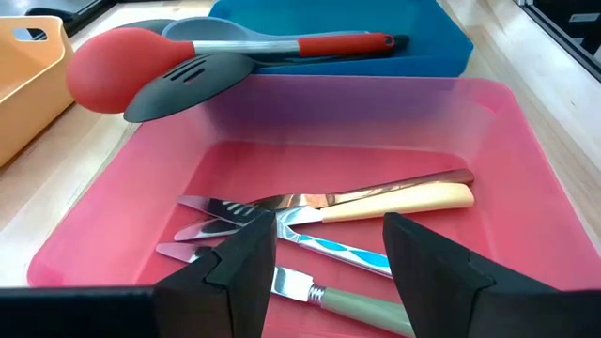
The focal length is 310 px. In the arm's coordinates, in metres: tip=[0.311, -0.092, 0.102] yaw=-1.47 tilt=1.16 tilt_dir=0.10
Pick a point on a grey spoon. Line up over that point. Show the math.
Grey spoon: at (203, 27)
Spot straight below the gripper: (322, 327)
Gap right in the picture ≈ -0.099 m
Gap up in the picture ≈ 0.219 m
Picture right, in the arm's axes = (cos(yaw), sin(yaw)) = (cos(-1.47), sin(-1.47)) = (0.101, -0.995)
Picture up, in the arm's axes = (-sin(yaw), cos(yaw)) = (0.995, 0.101)
Move = gap right · picture right + gap up · picture up = -0.099 · (0.101, -0.995) + 0.219 · (0.995, 0.101) = (0.208, 0.121) m
Goal = tip + move = (0.311, -0.092) + (0.208, 0.121) = (0.519, 0.029) m
Length of the move = √(0.208² + 0.121²) = 0.241 m
Lined up already (within 0.02 m)? 0.241 ≥ 0.02, so no
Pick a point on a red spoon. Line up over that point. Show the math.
Red spoon: at (118, 64)
Spot straight below the gripper: (322, 327)
Gap right in the picture ≈ -0.160 m
Gap up in the picture ≈ 0.170 m
Picture right, in the arm's axes = (cos(yaw), sin(yaw)) = (cos(-1.47), sin(-1.47)) = (0.101, -0.995)
Picture up, in the arm's axes = (-sin(yaw), cos(yaw)) = (0.995, 0.101)
Move = gap right · picture right + gap up · picture up = -0.160 · (0.101, -0.995) + 0.170 · (0.995, 0.101) = (0.153, 0.176) m
Goal = tip + move = (0.311, -0.092) + (0.153, 0.176) = (0.464, 0.084) m
Length of the move = √(0.153² + 0.176²) = 0.233 m
Lined up already (within 0.02 m)? 0.233 ≥ 0.02, so no
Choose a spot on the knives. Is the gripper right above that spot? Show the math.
Knives: at (377, 201)
Spot straight below the gripper: (322, 327)
Gap right in the picture ≈ 0.042 m
Gap up in the picture ≈ 0.080 m
Picture right, in the arm's axes = (cos(yaw), sin(yaw)) = (cos(-1.47), sin(-1.47)) = (0.101, -0.995)
Picture up, in the arm's axes = (-sin(yaw), cos(yaw)) = (0.995, 0.101)
Move = gap right · picture right + gap up · picture up = 0.042 · (0.101, -0.995) + 0.080 · (0.995, 0.101) = (0.084, -0.034) m
Goal = tip + move = (0.311, -0.092) + (0.084, -0.034) = (0.395, -0.126) m
Length of the move = √(0.084² + (-0.034)²) = 0.091 m
Lined up (within 0.02 m)? 0.091 ≥ 0.02, so no
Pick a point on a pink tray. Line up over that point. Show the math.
Pink tray: at (526, 169)
Spot straight below the gripper: (322, 327)
Gap right in the picture ≈ 0.123 m
Gap up in the picture ≈ 0.066 m
Picture right, in the arm's axes = (cos(yaw), sin(yaw)) = (cos(-1.47), sin(-1.47)) = (0.101, -0.995)
Picture up, in the arm's axes = (-sin(yaw), cos(yaw)) = (0.995, 0.101)
Move = gap right · picture right + gap up · picture up = 0.123 · (0.101, -0.995) + 0.066 · (0.995, 0.101) = (0.078, -0.116) m
Goal = tip + move = (0.311, -0.092) + (0.078, -0.116) = (0.389, -0.208) m
Length of the move = √(0.078² + (-0.116)²) = 0.140 m
Lined up already (within 0.02 m)? 0.140 ≥ 0.02, so no
